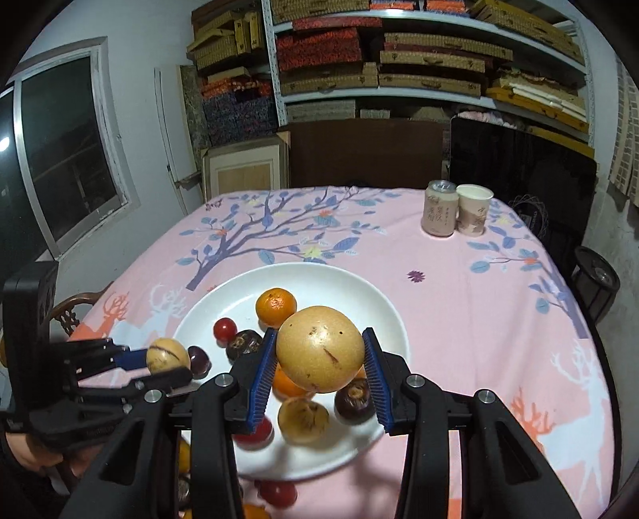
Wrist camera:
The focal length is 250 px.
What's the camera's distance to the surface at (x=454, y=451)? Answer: Around 14.5 centimeters
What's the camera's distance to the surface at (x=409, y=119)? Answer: Around 100.9 centimeters
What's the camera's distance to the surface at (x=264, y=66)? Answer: Around 133.9 centimeters
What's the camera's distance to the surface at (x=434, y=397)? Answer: Around 6.6 centimeters
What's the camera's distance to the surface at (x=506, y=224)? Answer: Around 41.2 centimeters
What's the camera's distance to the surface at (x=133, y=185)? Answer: Around 103.7 centimeters
